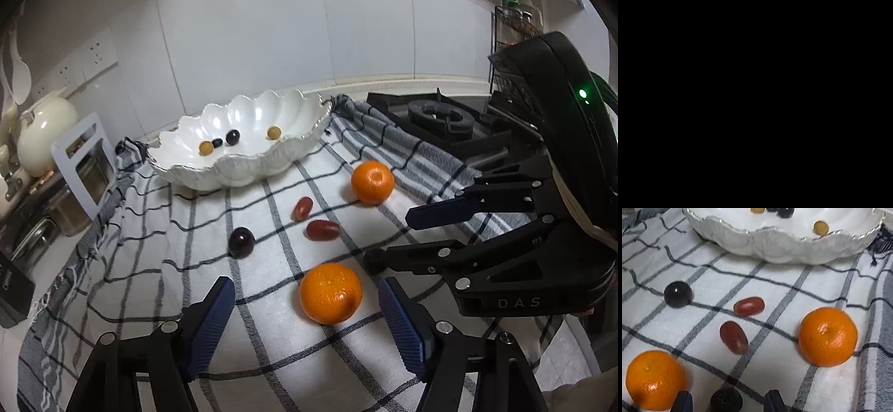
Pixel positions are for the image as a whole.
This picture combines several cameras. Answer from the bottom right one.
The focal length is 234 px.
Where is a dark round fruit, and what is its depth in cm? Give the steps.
Position in the image: (678, 294)
Edge pixels: (673, 281), (682, 307)
Apparent size = sqrt((682 - 673)^2 + (307 - 281)^2) = 28 px
Actual size: about 2.7 cm
Depth = focal length * actual size / apparent size = 234 * 2.7 / 28 = 22.6 cm
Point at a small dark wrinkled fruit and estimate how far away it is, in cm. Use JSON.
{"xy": [727, 403], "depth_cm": 15.4}
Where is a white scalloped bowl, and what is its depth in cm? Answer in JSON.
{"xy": [785, 250], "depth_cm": 21.6}
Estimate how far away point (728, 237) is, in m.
0.225
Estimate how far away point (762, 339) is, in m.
0.202
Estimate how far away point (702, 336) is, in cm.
21.0
